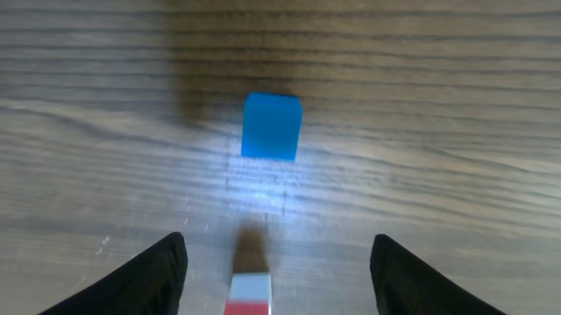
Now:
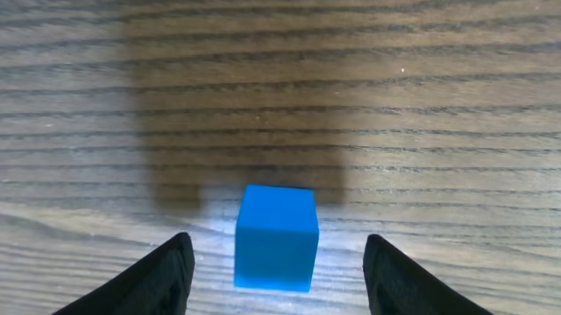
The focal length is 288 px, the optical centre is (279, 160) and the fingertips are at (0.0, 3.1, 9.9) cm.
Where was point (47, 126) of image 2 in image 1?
[103, 40]
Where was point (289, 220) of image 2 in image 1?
[281, 105]
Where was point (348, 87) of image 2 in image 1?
[324, 16]
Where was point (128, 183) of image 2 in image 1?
[161, 89]
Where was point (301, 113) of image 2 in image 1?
[290, 36]
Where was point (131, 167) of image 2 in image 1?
[164, 76]
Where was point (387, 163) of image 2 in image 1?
[351, 77]
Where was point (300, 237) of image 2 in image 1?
[289, 116]
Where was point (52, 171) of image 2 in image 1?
[102, 77]
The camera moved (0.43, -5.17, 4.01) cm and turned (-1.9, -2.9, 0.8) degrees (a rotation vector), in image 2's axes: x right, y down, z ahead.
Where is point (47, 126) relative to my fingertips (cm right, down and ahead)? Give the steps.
In image 1: (103, 40)
Lens distortion: small
Without the rotation = (103, 40) rotated by (1.9, 2.9, -0.8) degrees = (118, 35)
Disparity in y = 35 − 126 = -91 px
Pixels from centre = 35 − 160 = -125 px
Depth = (focal length × move down − pixels from centre × move ahead) ÷ disparity = (288 × (-5.17) − (-125) × 4.01) ÷ (-91) = (-1488.96 − (-501.25)) ÷ (-91) = -987.71 ÷ (-91) = 10.9 cm
Right of the camera = (x − centre x) × depth ÷ focal length = (47 − 279) × 10.9 ÷ 288 = -8.8 cm
Down from the camera = (y − centre y) × depth ÷ focal length = (126 − 160) × 10.9 ÷ 288 = -1.3 cm
Offset = (right, down, depth) − fingertips = (-8.8, -1.3, 10.9) − (0.0, 3.1, 9.9) = (-8.8, -4.4, 1.0) cm
Between the fingers? no
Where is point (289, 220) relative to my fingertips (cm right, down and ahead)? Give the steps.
In image 1: (281, 105)
Lens distortion: small
Without the rotation = (281, 105) rotated by (1.9, 2.9, -0.8) degrees = (295, 95)
Disparity in y = 95 − 220 = -125 px
Pixels from centre = 95 − 160 = -65 px
Depth = (focal length × move down − pixels from centre × move ahead) ÷ disparity = (288 × (-5.17) − (-65) × 4.01) ÷ (-125) = (-1488.96 − (-260.65)) ÷ (-125) = -1228.31 ÷ (-125) = 9.8 cm
Right of the camera = (x − centre x) × depth ÷ focal length = (289 − 279) × 9.8 ÷ 288 = 0.3 cm
Down from the camera = (y − centre y) × depth ÷ focal length = (220 − 160) × 9.8 ÷ 288 = 2.0 cm
Offset = (right, down, depth) − fingertips = (0.3, 2.0, 9.8) − (0.0, 3.1, 9.9) = (0.3, -1.1, -0.1) cm
Between the fingers? yes
